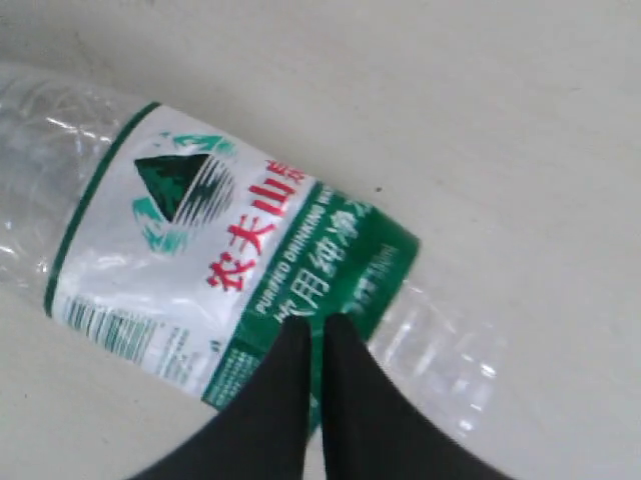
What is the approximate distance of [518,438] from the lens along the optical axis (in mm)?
184

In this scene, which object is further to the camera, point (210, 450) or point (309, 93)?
point (309, 93)

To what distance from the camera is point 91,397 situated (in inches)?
7.78

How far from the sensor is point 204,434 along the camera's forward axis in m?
0.070

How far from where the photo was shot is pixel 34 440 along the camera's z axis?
204mm

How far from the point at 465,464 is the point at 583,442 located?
15.3 cm

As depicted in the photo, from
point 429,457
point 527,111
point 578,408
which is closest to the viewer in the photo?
point 429,457

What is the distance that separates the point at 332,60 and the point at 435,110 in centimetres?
3.7

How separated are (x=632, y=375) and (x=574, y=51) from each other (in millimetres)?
113

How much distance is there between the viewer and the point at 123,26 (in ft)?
0.541

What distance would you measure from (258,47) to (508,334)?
13.1cm

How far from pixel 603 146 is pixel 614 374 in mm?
81

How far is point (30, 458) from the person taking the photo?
0.206 meters

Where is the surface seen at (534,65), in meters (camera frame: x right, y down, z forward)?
(0.067, -0.048, 0.155)

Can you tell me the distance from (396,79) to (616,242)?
0.091 meters

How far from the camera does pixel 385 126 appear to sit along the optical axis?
0.164 metres

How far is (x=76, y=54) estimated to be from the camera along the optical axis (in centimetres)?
16.9

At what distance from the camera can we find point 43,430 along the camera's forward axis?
7.97 inches

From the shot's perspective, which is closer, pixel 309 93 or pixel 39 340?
pixel 309 93

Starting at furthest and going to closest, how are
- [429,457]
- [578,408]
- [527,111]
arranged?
[578,408], [527,111], [429,457]

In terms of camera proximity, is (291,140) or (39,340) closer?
(291,140)

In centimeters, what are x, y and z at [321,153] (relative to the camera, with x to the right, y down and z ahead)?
(0.1, -2.2, 16.9)

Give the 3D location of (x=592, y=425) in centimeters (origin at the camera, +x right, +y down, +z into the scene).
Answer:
(9.9, 7.5, 18.0)
